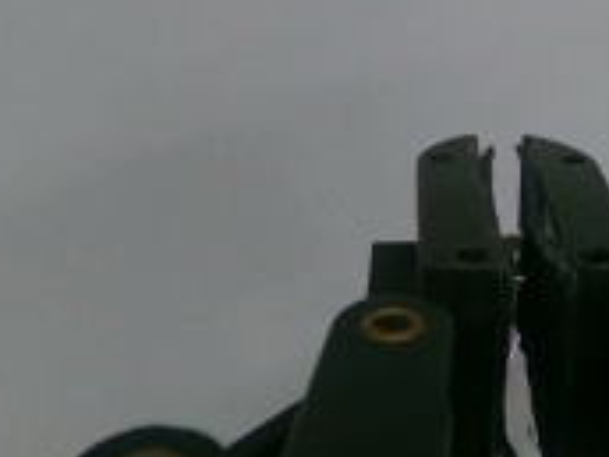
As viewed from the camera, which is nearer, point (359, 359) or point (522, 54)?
point (359, 359)

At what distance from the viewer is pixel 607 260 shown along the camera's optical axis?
0.249 ft

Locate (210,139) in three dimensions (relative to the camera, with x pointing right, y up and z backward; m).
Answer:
(-0.019, 0.019, -0.164)

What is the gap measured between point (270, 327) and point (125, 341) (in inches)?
1.06

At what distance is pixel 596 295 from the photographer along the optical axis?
0.074 m

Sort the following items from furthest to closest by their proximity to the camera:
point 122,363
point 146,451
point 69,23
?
1. point 69,23
2. point 122,363
3. point 146,451

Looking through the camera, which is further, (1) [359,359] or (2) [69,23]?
(2) [69,23]

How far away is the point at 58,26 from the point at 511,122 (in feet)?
0.331

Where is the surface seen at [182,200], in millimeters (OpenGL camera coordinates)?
(-24, 6, -160)

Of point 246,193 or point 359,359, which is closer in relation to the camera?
point 359,359

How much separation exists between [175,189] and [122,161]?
0.50 inches

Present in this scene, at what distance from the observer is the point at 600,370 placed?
0.075 m

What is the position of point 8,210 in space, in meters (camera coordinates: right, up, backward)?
(-0.057, 0.004, -0.162)

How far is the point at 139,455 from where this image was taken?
0.062m

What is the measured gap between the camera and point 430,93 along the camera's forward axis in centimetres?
16.4

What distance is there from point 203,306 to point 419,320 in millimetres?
86

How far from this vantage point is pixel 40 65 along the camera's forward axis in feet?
0.562

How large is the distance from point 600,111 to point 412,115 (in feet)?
0.137

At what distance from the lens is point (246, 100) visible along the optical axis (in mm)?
166

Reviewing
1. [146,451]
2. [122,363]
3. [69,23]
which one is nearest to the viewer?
[146,451]

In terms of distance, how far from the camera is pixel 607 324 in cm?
7.4

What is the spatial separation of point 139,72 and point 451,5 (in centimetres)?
7.1

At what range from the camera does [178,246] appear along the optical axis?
0.157 m
